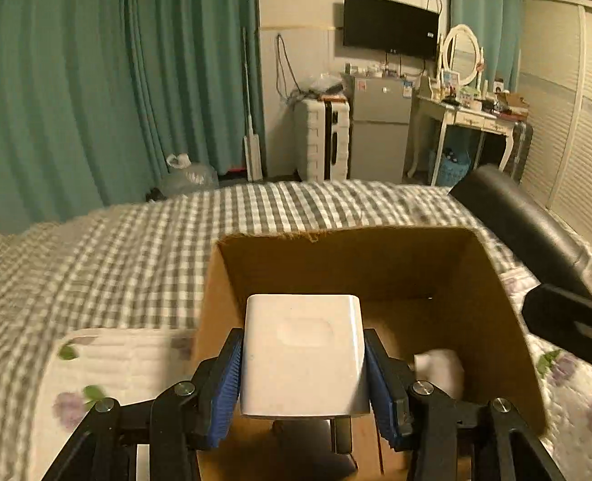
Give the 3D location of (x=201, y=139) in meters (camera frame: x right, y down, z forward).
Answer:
(-0.712, -0.775, 1.949)

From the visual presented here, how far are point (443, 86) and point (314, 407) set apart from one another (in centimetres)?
219.3

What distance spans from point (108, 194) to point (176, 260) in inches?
54.68

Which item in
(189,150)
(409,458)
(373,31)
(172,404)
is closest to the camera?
(172,404)

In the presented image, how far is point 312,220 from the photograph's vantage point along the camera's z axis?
0.372 meters

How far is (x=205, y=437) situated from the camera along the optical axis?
0.186ft

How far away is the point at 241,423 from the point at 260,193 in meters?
0.326

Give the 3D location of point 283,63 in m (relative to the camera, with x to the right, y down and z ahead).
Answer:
(-0.088, -1.237, 1.659)

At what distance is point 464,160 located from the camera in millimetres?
1839

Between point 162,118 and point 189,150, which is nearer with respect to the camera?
point 162,118

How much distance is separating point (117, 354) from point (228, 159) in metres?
2.042

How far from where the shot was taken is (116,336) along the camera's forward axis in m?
0.231

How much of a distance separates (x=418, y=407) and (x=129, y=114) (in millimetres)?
2116

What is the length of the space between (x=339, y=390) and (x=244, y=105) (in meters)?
2.096

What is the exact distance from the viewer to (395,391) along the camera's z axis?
0.237ft

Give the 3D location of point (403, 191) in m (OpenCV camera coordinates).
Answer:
(0.182, -0.085, 0.446)

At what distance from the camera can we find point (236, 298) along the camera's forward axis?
23.3cm

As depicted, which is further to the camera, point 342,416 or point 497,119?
point 497,119

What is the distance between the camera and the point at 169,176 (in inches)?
54.72

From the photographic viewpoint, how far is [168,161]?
1.366 meters

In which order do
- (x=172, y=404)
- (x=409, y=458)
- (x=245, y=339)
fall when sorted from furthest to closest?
1. (x=409, y=458)
2. (x=245, y=339)
3. (x=172, y=404)

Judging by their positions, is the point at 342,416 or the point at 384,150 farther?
the point at 384,150

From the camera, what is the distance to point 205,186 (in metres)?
1.446
